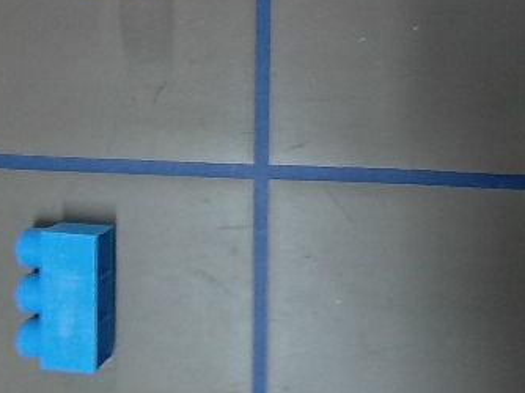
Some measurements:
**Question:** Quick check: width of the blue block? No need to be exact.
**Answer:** About 6cm

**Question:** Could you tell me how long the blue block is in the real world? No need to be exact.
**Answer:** About 10cm

